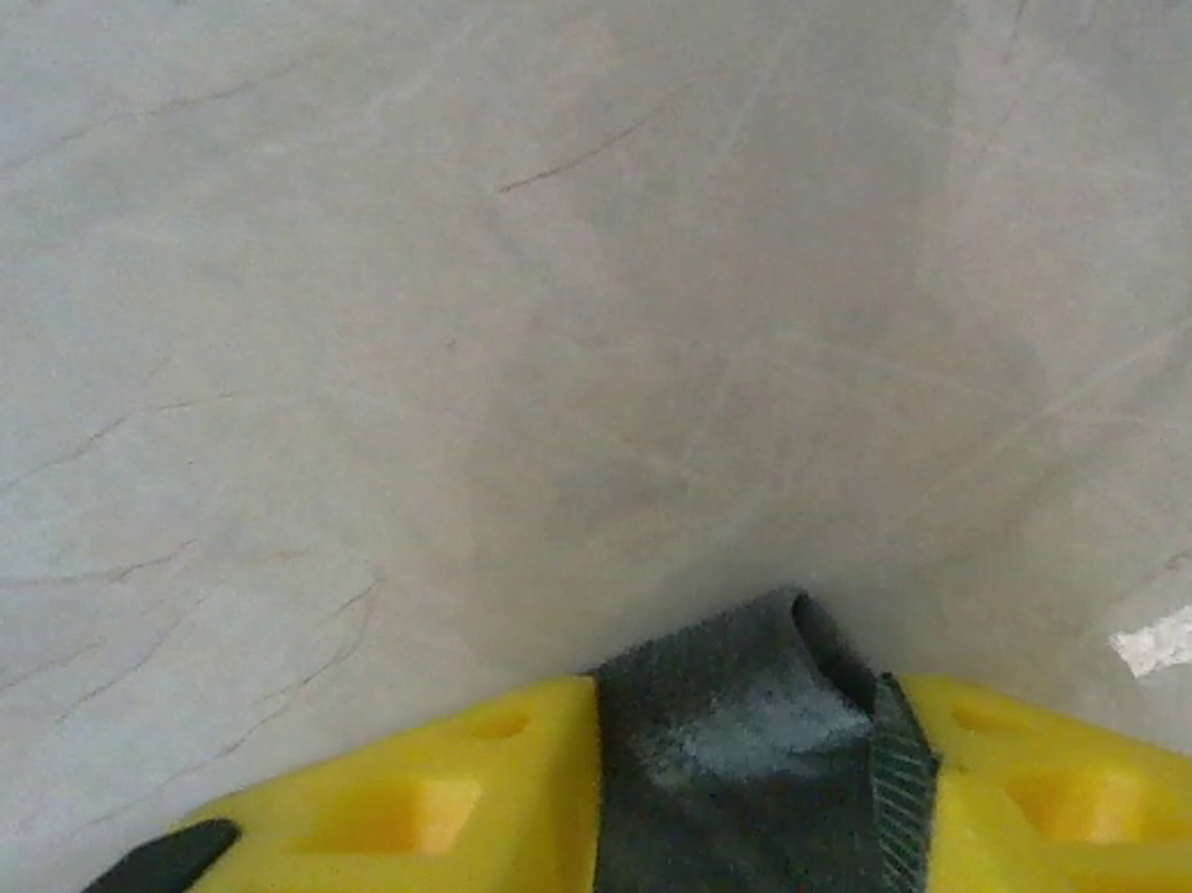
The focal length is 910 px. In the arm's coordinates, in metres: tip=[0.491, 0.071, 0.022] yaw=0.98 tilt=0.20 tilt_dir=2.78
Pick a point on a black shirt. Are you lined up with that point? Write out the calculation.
Black shirt: at (736, 747)
Where the gripper would land: (738, 722)
Offset right in the picture ≈ -0.001 m
Offset up in the picture ≈ 0.001 m
Picture right, in the arm's axes = (cos(yaw), sin(yaw)) = (cos(0.98), sin(0.98)) = (0.557, 0.830)
Picture up, in the arm's axes = (-sin(yaw), cos(yaw)) = (-0.830, 0.557)
Move = offset right · picture right + offset up · picture up = -0.001 · (0.557, 0.830) + 0.001 · (-0.830, 0.557) = (-0.001, 0.000) m
Target = tip + move = (0.491, 0.071) + (-0.001, 0.000) = (0.490, 0.071) m
Length of the move = √((-0.001)² + 0.000²) = 0.001 m
Lined up (within 0.02 m)? 0.001 < 0.02, so yes
